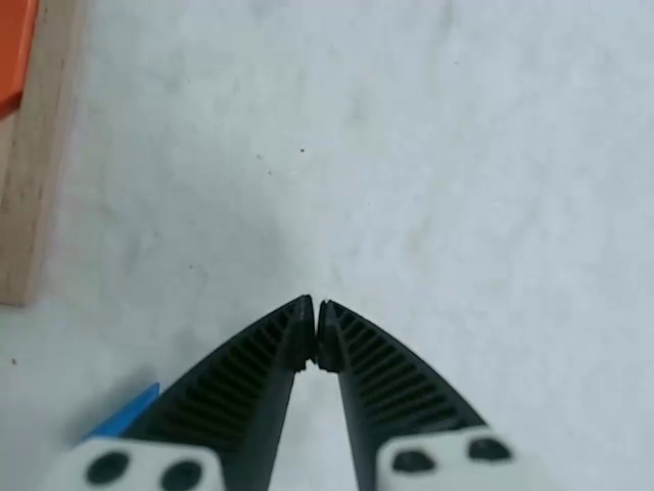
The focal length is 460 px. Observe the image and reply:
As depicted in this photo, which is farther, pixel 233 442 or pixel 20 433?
pixel 20 433

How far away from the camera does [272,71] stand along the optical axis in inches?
5.68

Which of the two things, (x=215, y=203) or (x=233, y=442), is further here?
(x=215, y=203)

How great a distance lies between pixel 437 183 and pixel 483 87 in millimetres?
35

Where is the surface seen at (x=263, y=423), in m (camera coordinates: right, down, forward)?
(-0.015, 0.035, 0.092)

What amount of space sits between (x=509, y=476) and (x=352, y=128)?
108mm

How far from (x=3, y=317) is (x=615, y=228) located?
19.7 centimetres

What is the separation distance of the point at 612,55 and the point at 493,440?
0.141 metres

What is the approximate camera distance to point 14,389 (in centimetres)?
13.9

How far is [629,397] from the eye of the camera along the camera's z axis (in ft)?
0.516

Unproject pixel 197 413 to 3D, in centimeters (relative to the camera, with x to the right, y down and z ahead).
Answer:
(-2.6, 3.1, 8.6)

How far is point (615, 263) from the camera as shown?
15.6 cm

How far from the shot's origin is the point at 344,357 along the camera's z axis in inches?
4.09

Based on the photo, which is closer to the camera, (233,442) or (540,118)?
(233,442)

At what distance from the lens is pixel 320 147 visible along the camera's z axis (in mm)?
146

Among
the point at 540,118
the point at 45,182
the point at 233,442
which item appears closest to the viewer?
the point at 233,442

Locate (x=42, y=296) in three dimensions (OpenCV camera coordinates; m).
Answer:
(-0.089, 0.015, 0.139)

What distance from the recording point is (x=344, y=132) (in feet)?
0.481

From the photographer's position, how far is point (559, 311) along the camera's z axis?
15.4cm

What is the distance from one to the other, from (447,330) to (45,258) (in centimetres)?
12.7

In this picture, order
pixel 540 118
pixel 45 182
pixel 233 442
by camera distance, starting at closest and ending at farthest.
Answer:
pixel 233 442
pixel 45 182
pixel 540 118

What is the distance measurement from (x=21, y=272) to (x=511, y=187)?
0.494 feet

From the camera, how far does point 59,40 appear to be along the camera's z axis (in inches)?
5.11
